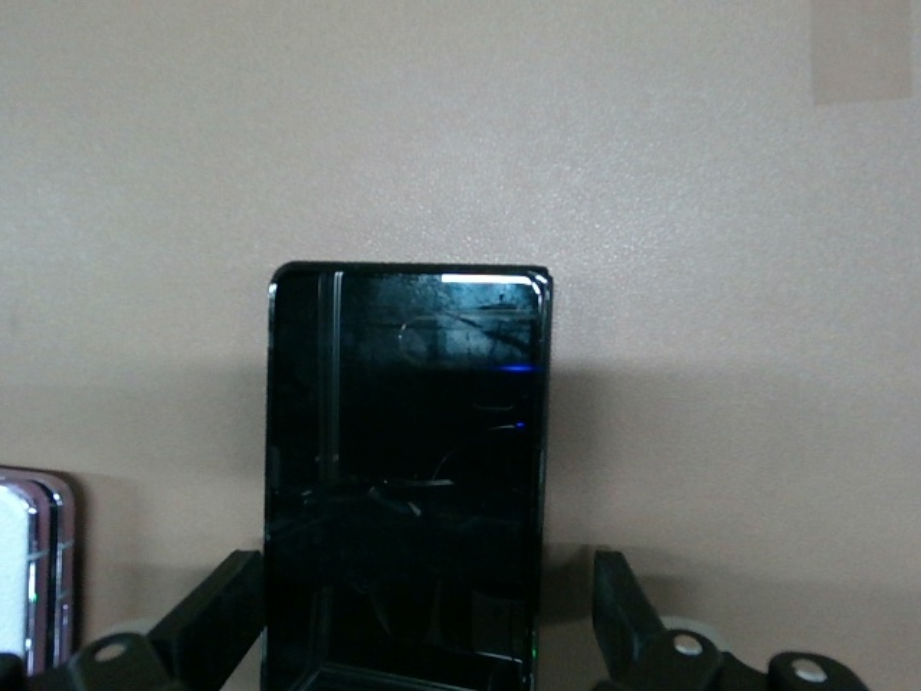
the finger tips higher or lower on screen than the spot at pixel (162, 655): higher
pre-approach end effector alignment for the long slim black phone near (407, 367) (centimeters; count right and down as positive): [-0.3, -6.1]
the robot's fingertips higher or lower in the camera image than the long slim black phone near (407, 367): lower
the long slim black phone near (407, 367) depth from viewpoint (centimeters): 13.0
